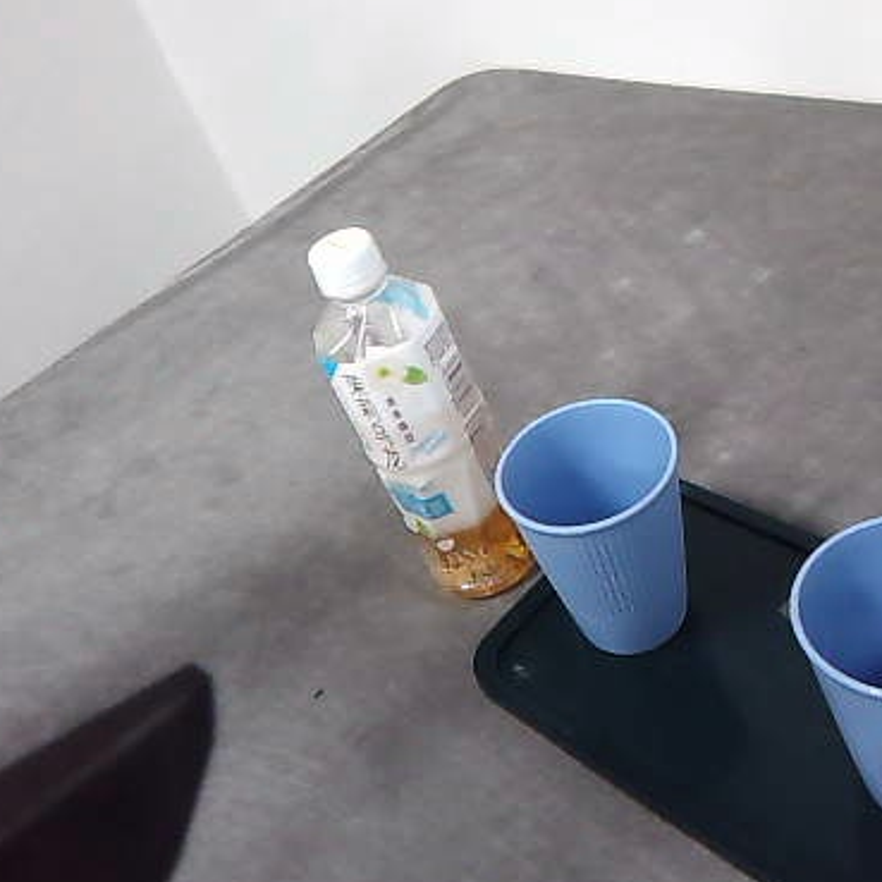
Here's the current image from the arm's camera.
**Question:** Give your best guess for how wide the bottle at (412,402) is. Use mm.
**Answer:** 58 mm

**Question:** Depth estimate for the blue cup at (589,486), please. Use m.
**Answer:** 0.520 m

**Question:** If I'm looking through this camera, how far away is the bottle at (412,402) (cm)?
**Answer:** 47.4 cm

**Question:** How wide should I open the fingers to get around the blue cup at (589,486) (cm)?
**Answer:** 7.0 cm

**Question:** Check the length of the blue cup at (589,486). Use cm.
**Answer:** 11.7 cm

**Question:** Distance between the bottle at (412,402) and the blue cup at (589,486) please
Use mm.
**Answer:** 100 mm

